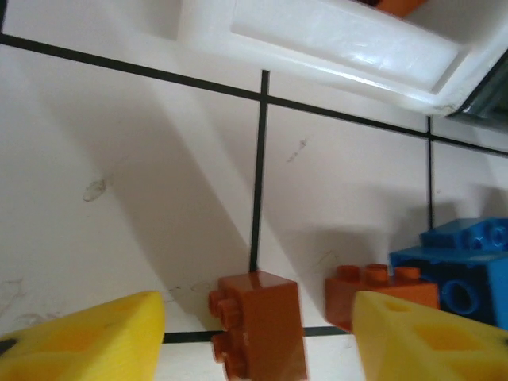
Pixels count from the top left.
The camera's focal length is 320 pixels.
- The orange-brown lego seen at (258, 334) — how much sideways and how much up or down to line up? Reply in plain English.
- 0.0 centimeters to the right and 0.7 centimeters down, then it's aligned.
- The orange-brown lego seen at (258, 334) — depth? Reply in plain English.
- Close to 9.3 centimeters.
